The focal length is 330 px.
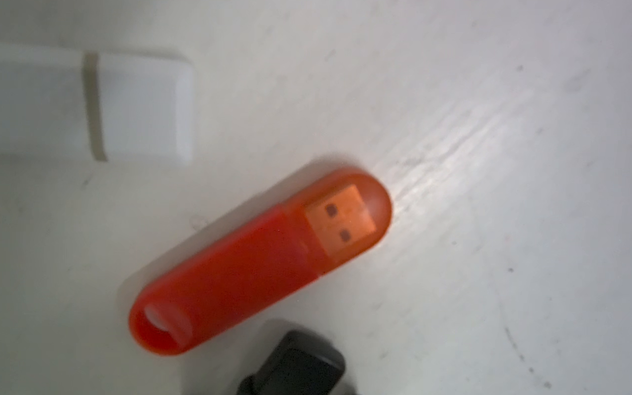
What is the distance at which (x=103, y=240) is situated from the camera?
0.232 feet

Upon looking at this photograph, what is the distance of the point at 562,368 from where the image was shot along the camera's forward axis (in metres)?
0.097

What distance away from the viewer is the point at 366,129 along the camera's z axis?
0.231 feet

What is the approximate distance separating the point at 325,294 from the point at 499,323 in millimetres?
46

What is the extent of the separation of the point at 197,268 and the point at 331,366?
0.134 ft

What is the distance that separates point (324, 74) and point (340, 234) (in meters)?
0.029

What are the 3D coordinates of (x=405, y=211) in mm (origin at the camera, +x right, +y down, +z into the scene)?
(19, 3, 77)

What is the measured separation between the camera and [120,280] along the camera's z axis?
74 millimetres

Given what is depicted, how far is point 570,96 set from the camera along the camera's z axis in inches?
2.91

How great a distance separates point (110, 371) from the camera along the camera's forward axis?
8.1cm

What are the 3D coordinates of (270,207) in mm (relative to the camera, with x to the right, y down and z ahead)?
(-10, 2, 73)

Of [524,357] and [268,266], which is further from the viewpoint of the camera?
[524,357]

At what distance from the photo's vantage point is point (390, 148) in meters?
0.072

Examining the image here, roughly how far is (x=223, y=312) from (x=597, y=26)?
0.296 ft

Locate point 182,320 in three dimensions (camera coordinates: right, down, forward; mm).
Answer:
(-31, 26, 71)

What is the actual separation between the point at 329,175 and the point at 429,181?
0.072 ft

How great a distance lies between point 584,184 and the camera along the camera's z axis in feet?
0.264

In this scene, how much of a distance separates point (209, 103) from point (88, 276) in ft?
0.160

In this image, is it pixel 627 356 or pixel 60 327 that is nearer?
pixel 60 327

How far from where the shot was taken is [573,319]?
3.64 inches
